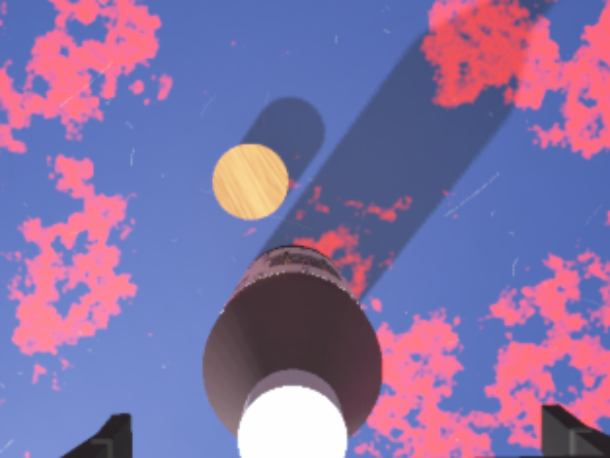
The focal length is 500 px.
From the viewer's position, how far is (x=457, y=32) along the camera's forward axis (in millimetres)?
308

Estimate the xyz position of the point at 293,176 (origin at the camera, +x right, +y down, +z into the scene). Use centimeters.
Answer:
(-0.8, -3.3, 31.2)

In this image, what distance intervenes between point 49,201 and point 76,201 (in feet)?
0.057

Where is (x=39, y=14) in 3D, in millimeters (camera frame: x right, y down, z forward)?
(-166, -134, 301)

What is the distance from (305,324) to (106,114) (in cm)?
21.1

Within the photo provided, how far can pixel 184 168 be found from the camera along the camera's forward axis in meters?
0.310

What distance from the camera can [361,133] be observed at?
1.022ft

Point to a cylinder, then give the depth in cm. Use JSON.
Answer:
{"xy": [250, 182], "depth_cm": 28.3}

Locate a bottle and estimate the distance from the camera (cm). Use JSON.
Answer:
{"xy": [293, 340], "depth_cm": 16.6}

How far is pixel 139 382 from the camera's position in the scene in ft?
1.050

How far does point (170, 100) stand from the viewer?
1.007 feet

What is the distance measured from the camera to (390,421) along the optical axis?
0.326 m

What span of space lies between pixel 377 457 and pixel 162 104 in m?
0.264

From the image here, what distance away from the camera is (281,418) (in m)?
0.138

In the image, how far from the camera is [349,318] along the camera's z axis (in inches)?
7.28
